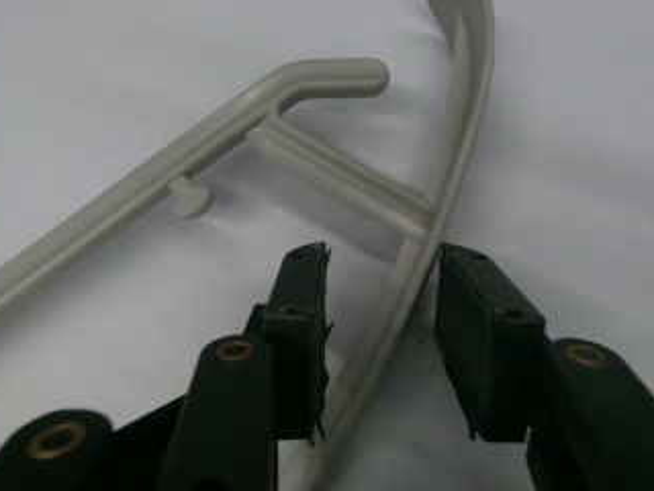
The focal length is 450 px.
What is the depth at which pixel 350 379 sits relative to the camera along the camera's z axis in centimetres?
10.7

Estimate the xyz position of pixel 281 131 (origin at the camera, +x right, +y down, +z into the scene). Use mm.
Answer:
(-10, -24, 96)

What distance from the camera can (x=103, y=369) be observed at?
117 millimetres

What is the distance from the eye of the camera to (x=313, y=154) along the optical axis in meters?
0.097

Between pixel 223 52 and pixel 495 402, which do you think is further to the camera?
pixel 223 52

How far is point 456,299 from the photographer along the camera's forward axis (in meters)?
0.083

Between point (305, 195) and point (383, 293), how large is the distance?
44 millimetres

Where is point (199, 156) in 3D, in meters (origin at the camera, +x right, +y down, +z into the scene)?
(-0.028, -0.019, 0.098)

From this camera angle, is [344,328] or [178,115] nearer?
[344,328]

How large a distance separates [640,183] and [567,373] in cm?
8.9

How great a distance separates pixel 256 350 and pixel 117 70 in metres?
0.126

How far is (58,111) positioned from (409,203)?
12.0cm

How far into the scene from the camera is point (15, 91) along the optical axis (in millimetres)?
149

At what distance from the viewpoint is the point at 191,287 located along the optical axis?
12.3 centimetres

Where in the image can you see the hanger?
[193, 201]

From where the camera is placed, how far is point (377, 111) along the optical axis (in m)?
0.136

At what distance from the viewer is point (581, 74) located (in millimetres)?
134
